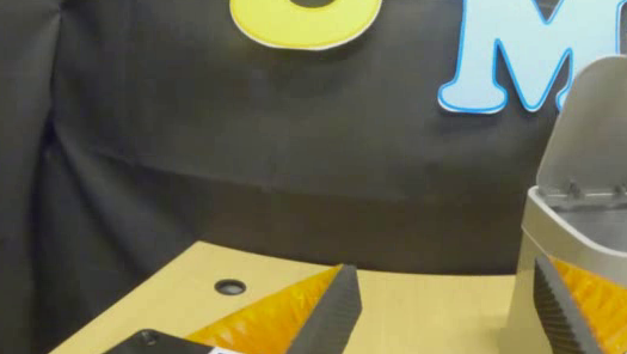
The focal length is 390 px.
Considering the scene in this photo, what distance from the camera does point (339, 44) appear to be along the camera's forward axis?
59.7 centimetres

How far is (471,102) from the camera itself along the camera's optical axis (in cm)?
56.5

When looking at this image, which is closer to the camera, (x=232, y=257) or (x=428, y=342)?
(x=428, y=342)

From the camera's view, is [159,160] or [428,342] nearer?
[428,342]

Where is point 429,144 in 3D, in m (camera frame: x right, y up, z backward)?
(0.190, 0.060, -0.607)

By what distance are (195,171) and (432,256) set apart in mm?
477

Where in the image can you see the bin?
[622,280]

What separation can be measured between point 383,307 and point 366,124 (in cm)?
34.2

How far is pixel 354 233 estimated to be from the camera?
0.687m

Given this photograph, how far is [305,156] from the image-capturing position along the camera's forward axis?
662 millimetres

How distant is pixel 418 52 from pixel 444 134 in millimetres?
162

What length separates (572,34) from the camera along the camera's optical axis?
489 millimetres

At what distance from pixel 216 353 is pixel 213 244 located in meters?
0.721

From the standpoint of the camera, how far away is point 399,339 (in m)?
0.504

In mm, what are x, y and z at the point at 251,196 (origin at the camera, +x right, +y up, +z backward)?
(-117, -44, -712)

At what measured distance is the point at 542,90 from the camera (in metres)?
0.530

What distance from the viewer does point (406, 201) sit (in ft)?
2.118

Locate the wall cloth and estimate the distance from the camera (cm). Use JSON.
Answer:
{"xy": [157, 113], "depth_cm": 71.5}
